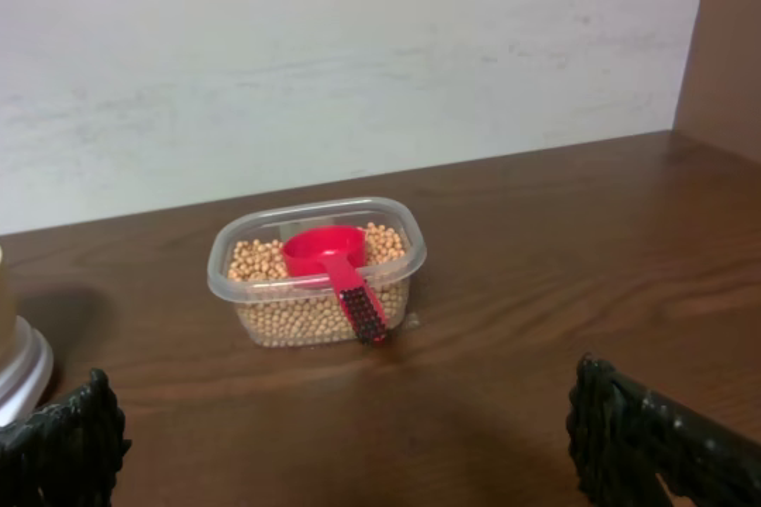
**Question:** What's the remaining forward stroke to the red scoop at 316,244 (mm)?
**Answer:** 267mm

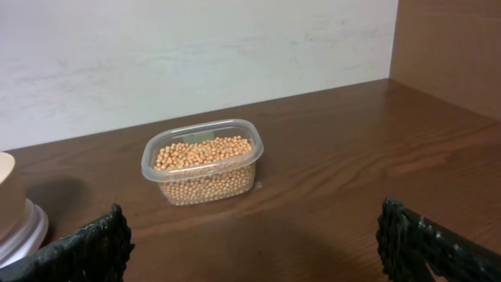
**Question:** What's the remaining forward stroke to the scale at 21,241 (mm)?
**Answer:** 140mm

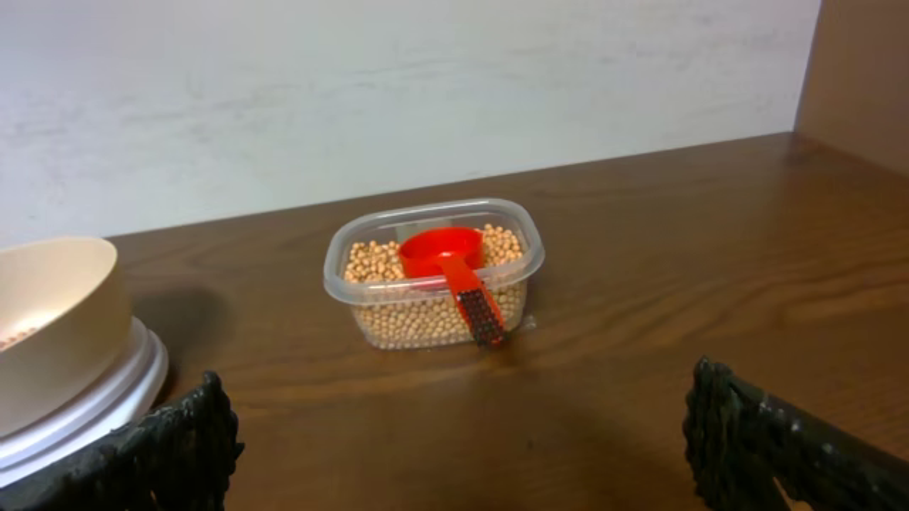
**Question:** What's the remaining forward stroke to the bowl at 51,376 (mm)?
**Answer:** 139mm

